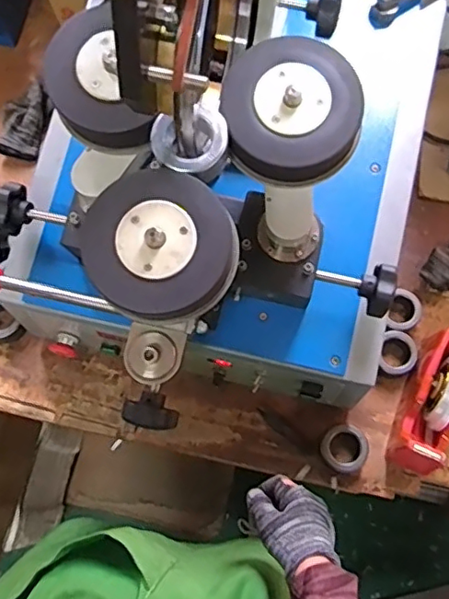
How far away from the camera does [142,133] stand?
545 millimetres

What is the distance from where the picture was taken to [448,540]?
4.528 feet

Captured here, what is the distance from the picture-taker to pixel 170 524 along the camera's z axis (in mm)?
1424

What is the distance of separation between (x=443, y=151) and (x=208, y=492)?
955 mm

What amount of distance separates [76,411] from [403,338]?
20.13 inches

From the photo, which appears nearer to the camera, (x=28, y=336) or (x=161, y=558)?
(x=161, y=558)

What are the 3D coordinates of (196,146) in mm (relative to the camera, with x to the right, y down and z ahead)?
(-25, -140, 528)

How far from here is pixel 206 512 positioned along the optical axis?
4.628 feet

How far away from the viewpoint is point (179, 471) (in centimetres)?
144.1

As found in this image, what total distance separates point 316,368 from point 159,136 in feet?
1.107

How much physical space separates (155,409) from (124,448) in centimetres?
87.8

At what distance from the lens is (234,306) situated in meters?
0.723

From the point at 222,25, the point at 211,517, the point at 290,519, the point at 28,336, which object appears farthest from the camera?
the point at 211,517

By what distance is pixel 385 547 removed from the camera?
1383 mm

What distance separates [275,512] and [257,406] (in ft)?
0.969

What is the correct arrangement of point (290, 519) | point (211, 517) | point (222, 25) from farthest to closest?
1. point (211, 517)
2. point (222, 25)
3. point (290, 519)

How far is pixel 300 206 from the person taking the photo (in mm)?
608

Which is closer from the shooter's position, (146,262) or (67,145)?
(146,262)

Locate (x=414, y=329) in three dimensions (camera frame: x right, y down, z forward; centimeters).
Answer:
(30.5, 4.9, 90.3)

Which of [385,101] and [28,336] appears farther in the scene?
[28,336]

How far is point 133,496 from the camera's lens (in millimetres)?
1445

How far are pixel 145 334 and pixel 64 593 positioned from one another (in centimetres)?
24.7

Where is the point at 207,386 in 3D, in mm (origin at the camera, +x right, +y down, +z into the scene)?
(-25, 133, 873)
